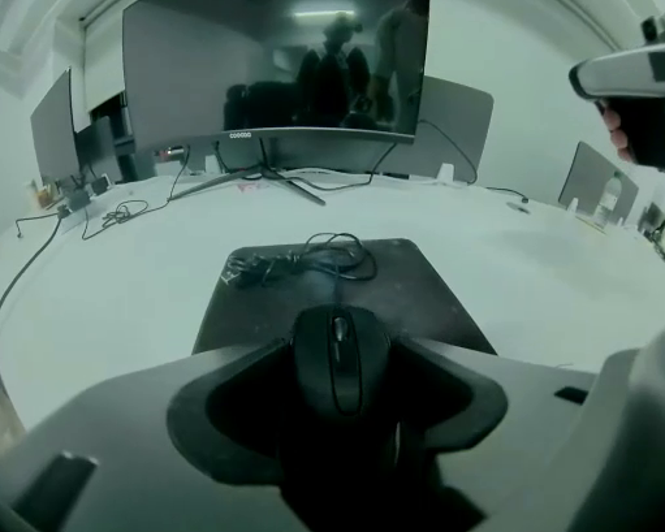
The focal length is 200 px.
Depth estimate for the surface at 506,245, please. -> 9.4 inches.
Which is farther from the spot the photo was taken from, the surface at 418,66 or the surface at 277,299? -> The surface at 418,66.
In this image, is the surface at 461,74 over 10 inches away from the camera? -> Yep.
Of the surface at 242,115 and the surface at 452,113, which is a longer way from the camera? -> The surface at 452,113.
